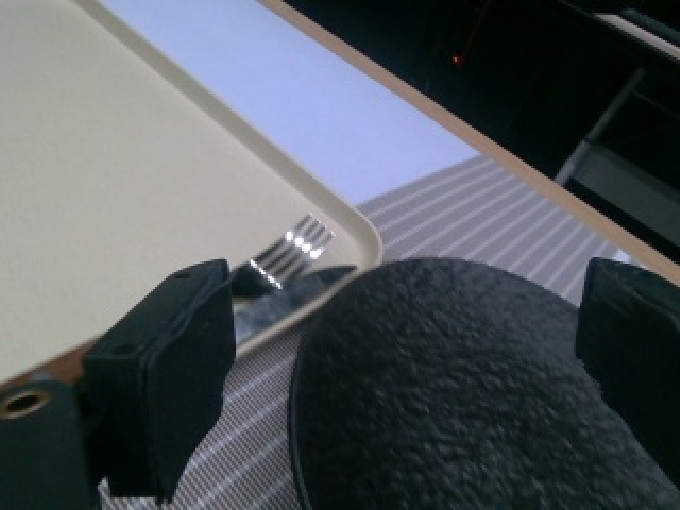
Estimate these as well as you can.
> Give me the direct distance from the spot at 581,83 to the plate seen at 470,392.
164.1 cm
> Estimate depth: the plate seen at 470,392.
21.4 cm
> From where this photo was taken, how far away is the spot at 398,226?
31.1 cm
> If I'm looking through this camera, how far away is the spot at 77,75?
31.9 cm
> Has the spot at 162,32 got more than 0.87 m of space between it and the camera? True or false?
false
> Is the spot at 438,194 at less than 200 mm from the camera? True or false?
false
